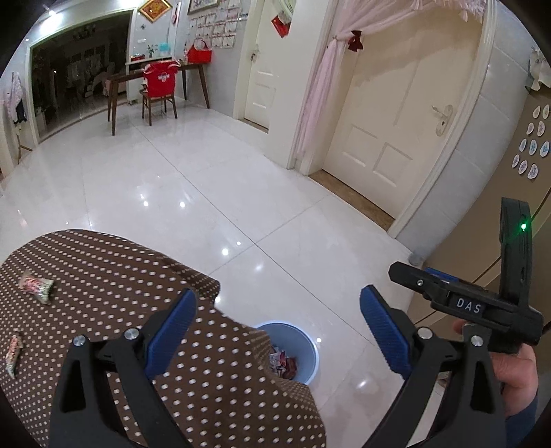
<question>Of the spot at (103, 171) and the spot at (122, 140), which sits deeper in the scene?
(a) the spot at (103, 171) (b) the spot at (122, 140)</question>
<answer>b</answer>
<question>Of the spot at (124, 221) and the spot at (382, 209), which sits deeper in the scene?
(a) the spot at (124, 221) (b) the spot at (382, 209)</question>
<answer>b</answer>
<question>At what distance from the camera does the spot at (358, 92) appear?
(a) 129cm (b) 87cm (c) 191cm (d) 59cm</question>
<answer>a</answer>
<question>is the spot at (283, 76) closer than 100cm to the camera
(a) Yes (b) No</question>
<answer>b</answer>
